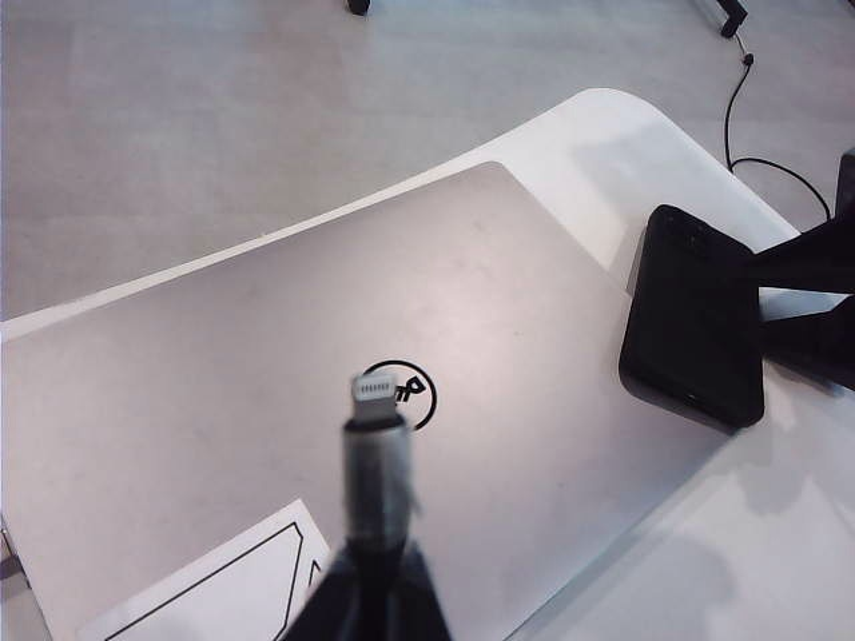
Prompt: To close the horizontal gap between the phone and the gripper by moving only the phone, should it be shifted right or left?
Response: left

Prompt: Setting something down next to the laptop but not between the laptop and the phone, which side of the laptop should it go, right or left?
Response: left

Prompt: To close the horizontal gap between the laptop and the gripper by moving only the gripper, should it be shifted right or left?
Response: left

